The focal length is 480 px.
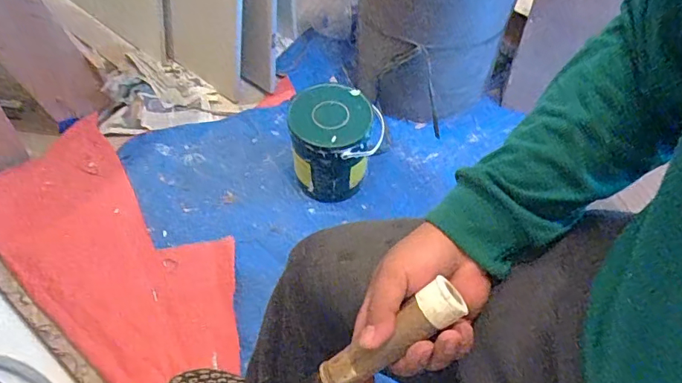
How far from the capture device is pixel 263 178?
1.139 metres

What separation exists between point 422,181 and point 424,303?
813 mm

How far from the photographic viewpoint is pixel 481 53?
1095mm

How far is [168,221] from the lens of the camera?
42.38 inches

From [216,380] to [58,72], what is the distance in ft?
2.593

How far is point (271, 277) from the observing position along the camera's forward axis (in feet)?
3.318

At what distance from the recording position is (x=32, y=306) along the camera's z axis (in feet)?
3.151

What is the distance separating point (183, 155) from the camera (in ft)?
3.858

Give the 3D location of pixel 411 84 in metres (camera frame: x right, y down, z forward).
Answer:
(0.166, -0.251, 1.118)

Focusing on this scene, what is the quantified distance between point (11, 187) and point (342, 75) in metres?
0.828

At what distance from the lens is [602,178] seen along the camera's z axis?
369 millimetres

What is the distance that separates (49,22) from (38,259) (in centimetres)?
50.4

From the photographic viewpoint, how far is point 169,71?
1.324 meters

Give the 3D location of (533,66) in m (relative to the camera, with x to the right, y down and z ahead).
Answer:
(0.463, -0.300, 1.136)

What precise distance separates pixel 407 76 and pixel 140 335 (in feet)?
2.552

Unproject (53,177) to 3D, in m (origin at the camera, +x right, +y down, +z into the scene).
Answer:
(-0.657, -0.032, 1.117)

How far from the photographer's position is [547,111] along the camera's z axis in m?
0.385

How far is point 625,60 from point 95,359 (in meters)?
0.945

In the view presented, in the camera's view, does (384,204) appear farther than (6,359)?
Yes

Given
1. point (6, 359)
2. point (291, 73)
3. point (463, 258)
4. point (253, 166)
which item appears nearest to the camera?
point (463, 258)

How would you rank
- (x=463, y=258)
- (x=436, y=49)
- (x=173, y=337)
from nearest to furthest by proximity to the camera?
(x=463, y=258) → (x=173, y=337) → (x=436, y=49)

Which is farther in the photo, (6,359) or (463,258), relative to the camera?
(6,359)
